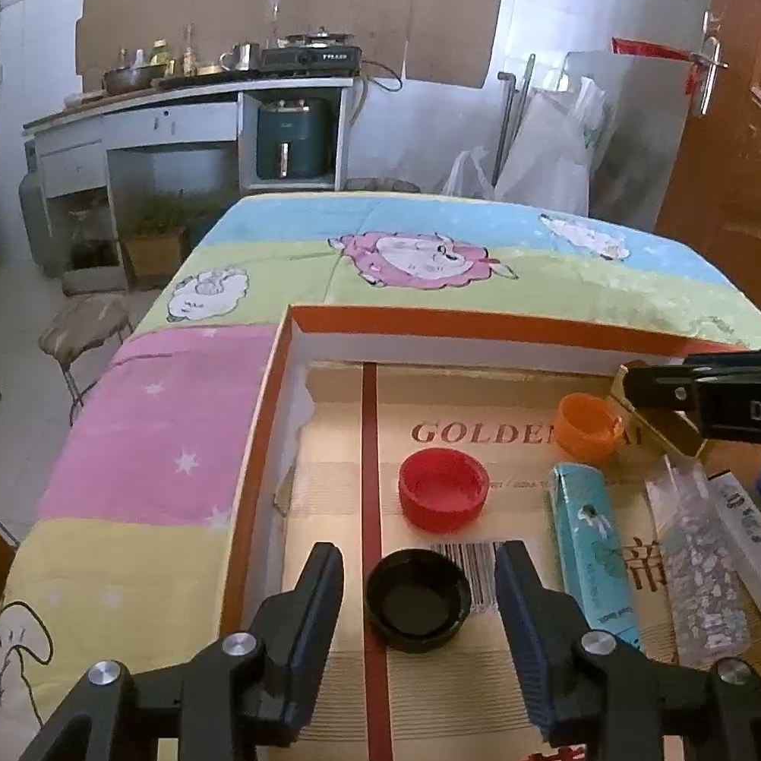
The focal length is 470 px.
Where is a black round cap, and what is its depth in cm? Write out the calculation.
Pixel: (416, 597)
Endpoints: (364, 600), (471, 600)
Apparent size = 471 - 364 = 107 px
Actual size: about 3.1 cm
Distance from the camera = focal length * actual size / apparent size = 470 * 3.1 / 107 = 13.6 cm
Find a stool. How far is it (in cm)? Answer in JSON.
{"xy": [83, 326], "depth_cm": 85.6}
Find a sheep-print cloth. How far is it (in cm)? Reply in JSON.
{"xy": [121, 566], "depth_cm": 12.8}
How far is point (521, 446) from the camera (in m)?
0.190
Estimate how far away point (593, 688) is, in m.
0.070
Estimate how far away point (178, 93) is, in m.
0.979
